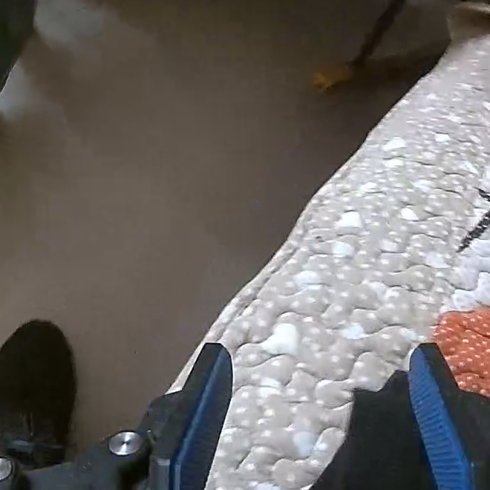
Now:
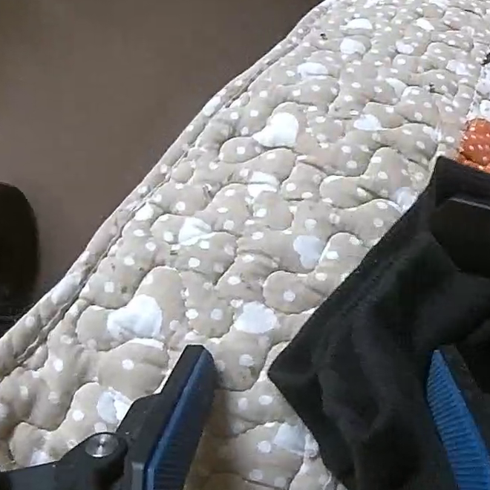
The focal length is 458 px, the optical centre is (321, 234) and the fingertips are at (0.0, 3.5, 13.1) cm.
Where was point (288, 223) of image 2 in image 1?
[290, 421]
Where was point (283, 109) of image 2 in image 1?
[284, 319]
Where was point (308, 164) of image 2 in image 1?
[304, 371]
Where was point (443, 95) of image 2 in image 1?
[420, 293]
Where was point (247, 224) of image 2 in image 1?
[259, 423]
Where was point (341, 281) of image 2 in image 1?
[328, 463]
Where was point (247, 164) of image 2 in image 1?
[257, 369]
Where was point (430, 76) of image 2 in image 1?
[410, 274]
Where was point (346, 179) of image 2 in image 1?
[334, 383]
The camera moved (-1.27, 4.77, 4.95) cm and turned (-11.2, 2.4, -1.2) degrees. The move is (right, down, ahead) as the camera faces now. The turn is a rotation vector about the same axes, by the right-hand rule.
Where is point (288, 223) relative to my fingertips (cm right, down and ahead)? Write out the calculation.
Same point in image 1: (290, 421)
Lens distortion: too large to triangulate
Depth by eye ~ 15.2 cm
Right of the camera = (x - centre x) * depth / focal length = (288 - 321) * 15.2 / 458 = -1.1 cm
Down from the camera = (y - centre y) * depth / focal length = (223 - 234) * 15.2 / 458 = -0.4 cm
From the fingertips = (right, down, depth) - fingertips = (-1.1, -0.4, 15.2) - (0.0, 3.5, 13.1) = (-1.1, -3.9, 2.1) cm
Between the fingers? no
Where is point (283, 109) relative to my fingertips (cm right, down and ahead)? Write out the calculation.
Same point in image 1: (284, 319)
Lens distortion: small
Corrected for the turn = (284, 319) rotated by (11.2, -2.4, 1.2) degrees = (265, 228)
Parallax in y = 228 - 109 = 119 px
Pixels from centre = 228 - 234 = -6 px
Depth = (focal length * move down - pixels from centre * move ahead) / parallax = (458 * 4.77 - (-6) * 4.95) / 119 = (2184.66 - (-29.7)) / 119 = 2214.36 / 119 = 18.6 cm
Right of the camera = (x - centre x) * depth / focal length = (283 - 321) * 18.6 / 458 = -1.5 cm
Down from the camera = (y - centre y) * depth / focal length = (109 - 234) * 18.6 / 458 = -5.1 cm
From the fingertips = (right, down, depth) - fingertips = (-1.5, -5.1, 18.6) - (0.0, 3.5, 13.1) = (-1.5, -8.6, 5.5) cm
Between the fingers? no
